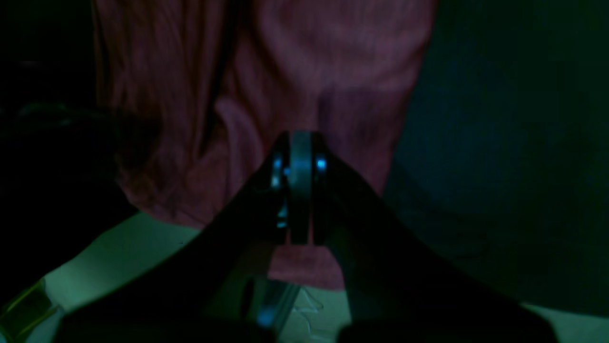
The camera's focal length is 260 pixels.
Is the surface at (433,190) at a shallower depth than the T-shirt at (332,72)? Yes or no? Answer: no
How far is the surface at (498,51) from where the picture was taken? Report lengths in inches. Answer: ~5 inches
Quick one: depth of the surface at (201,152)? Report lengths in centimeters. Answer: ~18 centimeters
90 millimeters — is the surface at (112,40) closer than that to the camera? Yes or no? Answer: no
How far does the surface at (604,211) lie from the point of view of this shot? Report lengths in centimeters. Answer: ~13 centimeters
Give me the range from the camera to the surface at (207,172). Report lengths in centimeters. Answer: ~18 centimeters
